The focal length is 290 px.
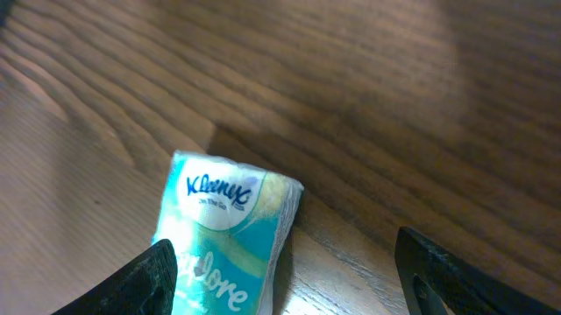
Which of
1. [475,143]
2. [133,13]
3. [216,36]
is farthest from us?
[133,13]

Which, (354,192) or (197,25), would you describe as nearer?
(354,192)

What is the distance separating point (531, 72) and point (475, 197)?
0.05m

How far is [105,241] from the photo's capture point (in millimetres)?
157

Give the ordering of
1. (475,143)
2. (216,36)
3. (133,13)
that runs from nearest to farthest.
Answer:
(475,143) → (216,36) → (133,13)

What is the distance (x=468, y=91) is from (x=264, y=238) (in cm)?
9.6

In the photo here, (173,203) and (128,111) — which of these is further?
(128,111)

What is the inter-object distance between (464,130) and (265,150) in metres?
0.08

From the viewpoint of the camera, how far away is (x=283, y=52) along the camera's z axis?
136 millimetres

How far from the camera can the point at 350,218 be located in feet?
0.39

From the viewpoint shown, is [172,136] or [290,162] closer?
[290,162]

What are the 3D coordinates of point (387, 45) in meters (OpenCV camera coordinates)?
(0.047, -0.048, 0.122)

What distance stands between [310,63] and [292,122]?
2.9cm

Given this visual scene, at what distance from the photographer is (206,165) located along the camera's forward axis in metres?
0.11

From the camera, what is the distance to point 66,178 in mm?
171

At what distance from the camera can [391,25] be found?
0.400ft

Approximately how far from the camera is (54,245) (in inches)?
6.62

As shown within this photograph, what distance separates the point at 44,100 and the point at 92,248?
0.344ft

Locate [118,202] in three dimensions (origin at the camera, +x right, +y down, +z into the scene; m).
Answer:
(-0.088, 0.026, 0.157)

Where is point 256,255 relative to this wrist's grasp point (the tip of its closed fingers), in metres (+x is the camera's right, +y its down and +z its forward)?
(-0.007, -0.001, 0.002)

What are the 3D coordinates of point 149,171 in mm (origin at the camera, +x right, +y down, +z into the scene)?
(-69, 8, 153)

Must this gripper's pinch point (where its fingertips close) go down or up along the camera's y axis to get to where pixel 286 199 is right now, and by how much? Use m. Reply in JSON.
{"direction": "up", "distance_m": 0.020}

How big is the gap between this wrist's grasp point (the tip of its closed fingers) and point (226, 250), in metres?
0.02

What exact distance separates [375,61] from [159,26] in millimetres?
121

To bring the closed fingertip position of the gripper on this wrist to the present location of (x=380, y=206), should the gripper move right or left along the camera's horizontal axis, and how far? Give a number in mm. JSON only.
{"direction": "right", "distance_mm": 42}

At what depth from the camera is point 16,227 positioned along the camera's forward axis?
0.18 meters

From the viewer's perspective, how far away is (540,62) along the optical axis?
0.10 metres
